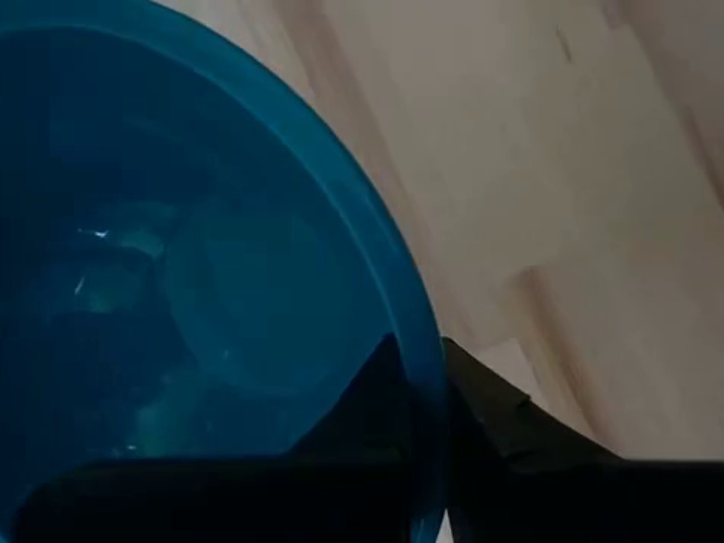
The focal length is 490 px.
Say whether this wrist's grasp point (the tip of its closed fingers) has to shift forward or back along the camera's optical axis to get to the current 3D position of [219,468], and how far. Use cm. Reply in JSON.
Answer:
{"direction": "back", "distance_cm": 7.3}

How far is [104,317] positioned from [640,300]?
7.37 inches

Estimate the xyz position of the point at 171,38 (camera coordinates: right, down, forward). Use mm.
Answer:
(-34, -42, 90)

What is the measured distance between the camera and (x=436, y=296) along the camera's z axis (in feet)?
0.793

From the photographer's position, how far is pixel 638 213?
17.4cm

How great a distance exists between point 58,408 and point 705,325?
218 millimetres

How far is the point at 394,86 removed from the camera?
9.15 inches

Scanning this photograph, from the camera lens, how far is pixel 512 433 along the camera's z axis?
6.3 cm

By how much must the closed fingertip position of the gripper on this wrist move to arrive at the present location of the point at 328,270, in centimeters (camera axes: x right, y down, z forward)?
(-2.5, -2.0, 1.6)

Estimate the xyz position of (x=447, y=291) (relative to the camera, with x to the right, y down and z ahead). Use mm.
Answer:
(42, 10, 237)

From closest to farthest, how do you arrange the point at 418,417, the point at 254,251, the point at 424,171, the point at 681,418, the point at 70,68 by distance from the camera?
the point at 418,417 < the point at 70,68 < the point at 254,251 < the point at 681,418 < the point at 424,171

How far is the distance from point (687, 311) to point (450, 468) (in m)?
0.136

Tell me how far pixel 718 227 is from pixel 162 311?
0.606ft

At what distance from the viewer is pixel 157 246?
0.146 metres

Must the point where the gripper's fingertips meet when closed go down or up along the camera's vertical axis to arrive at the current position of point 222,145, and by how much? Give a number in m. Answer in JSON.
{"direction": "up", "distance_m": 0.051}

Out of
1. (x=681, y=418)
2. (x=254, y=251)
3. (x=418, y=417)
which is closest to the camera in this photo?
(x=418, y=417)

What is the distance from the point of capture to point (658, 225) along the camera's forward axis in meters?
0.171

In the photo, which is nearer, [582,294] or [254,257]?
[254,257]

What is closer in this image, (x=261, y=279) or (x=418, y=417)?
(x=418, y=417)

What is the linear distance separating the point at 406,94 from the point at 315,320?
0.463ft

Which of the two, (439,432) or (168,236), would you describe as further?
(168,236)

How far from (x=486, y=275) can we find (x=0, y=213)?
177 mm

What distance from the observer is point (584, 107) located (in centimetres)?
17.9

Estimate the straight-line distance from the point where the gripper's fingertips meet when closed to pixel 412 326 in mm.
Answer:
28

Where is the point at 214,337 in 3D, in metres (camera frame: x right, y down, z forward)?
(-0.043, 0.019, 0.147)

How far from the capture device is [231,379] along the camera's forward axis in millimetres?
148

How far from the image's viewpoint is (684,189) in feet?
0.536
